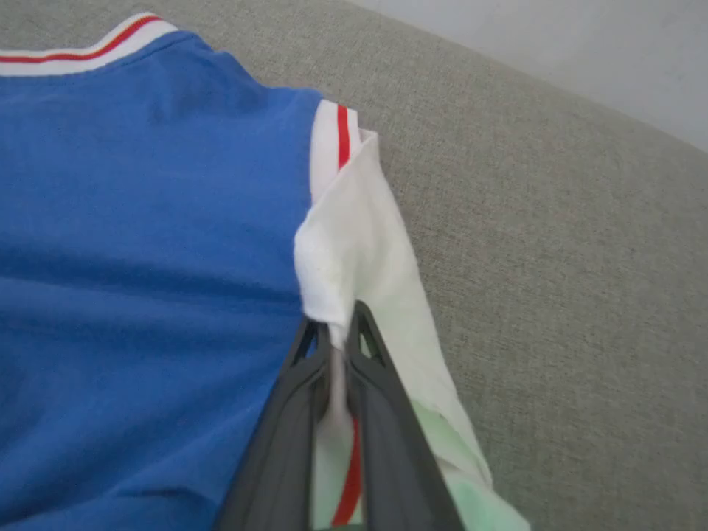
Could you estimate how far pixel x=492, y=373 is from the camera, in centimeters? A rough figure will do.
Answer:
14 centimeters.
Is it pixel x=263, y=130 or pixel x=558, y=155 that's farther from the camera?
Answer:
Pixel x=558, y=155.
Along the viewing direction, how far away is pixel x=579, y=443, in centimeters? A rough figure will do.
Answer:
14 centimeters.
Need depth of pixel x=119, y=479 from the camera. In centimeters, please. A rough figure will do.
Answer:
10 centimeters.
